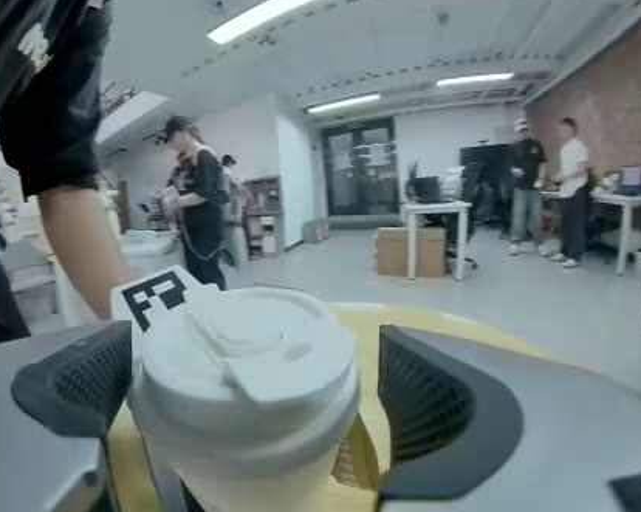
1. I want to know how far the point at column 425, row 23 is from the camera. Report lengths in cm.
Somewhere near 202.7 centimeters.
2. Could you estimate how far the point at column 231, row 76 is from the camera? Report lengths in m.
That's 2.697 meters.
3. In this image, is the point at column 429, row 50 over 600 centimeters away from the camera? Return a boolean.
false
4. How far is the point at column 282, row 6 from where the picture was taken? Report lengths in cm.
Depth: 119.9 centimeters.
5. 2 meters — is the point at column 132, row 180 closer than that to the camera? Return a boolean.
false
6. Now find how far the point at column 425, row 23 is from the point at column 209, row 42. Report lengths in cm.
It's about 263.1 centimeters.
